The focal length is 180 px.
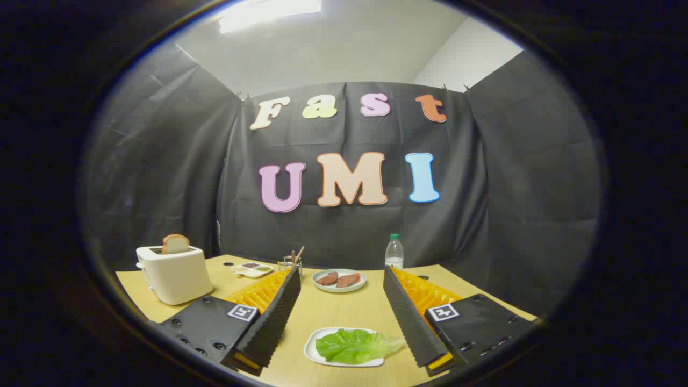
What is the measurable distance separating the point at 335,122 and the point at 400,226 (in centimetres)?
85.7

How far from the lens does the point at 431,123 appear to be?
100.1 cm

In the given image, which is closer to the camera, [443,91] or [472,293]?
[472,293]

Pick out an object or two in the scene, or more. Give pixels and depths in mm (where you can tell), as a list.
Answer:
- small divided sauce dish [252,269]: 680 mm
- white tray [312,349]
- green lettuce leaf [355,346]
- green cap [394,236]: 584 mm
- cream toaster [174,274]
- pale round plate [338,287]: 569 mm

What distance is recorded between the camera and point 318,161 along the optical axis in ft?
3.388

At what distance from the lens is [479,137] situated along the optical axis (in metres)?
0.877

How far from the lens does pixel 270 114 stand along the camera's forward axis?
1.146 m

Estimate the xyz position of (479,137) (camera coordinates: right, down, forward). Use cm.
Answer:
(88.5, -49.0, 87.8)

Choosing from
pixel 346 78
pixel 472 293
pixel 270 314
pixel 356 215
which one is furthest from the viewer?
pixel 346 78

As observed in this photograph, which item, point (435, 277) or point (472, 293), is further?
point (435, 277)

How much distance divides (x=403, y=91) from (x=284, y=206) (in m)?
1.309

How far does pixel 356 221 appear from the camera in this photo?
0.969 meters

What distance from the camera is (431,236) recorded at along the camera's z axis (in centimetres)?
84.2

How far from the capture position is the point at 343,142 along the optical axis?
1.038 meters

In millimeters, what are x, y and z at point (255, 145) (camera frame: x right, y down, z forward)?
(-679, -456, 1106)

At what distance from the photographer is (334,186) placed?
3.288ft

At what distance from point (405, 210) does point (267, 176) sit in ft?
2.917

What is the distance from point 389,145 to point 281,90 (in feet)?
3.698
